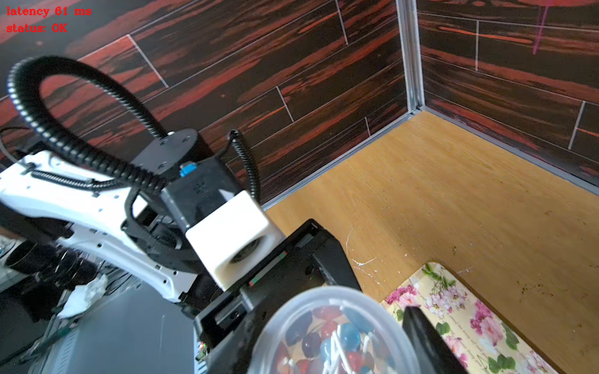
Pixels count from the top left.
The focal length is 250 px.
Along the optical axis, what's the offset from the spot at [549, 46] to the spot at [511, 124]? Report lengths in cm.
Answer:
15.2
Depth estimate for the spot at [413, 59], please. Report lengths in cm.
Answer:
73.4
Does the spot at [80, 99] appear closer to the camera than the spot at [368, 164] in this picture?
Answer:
Yes.
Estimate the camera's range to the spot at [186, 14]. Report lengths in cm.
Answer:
55.1
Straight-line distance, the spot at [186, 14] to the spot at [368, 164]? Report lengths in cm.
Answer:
55.1
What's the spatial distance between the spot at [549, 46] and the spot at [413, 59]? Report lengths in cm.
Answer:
38.1
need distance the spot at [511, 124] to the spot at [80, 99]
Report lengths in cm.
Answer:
95.6
